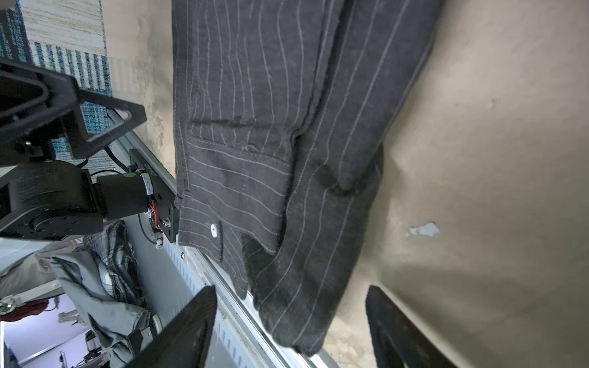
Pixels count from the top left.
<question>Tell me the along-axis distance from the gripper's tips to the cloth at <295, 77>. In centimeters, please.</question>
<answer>~5.0cm</answer>
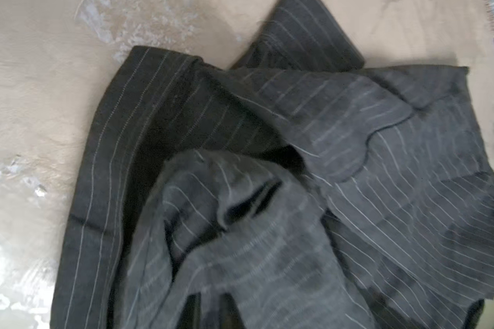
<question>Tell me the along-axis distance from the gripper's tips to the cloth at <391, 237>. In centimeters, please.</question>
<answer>~13.3cm</answer>
